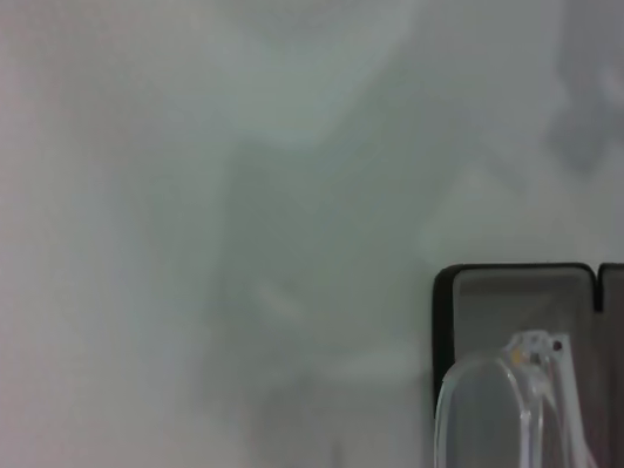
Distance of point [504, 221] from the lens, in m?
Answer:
0.286
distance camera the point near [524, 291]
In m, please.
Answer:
0.276
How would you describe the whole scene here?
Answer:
Most of the view is a smooth, pale grey surface with soft, blurry shadows and reflections. In the lower right corner there is a dark grey container with a black rim, and a pair of clear glasses is partly visible on it.
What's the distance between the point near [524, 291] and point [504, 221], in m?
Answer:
0.030
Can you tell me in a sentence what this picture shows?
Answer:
A pair of clear-framed glasses sits on a dark, black-edged tray or case at the lower right of a smooth, pale surface.
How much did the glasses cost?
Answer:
The photo can't tell me that.
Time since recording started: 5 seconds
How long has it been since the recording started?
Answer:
5 seconds
